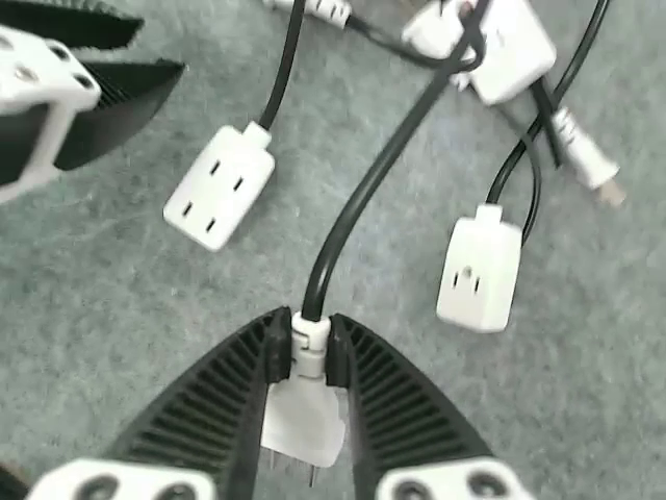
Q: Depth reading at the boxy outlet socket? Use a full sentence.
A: The boxy outlet socket lies at roughly 8.7 in from the camera.
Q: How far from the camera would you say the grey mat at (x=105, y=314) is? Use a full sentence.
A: The distance from the camera to the grey mat is 9.1 in.
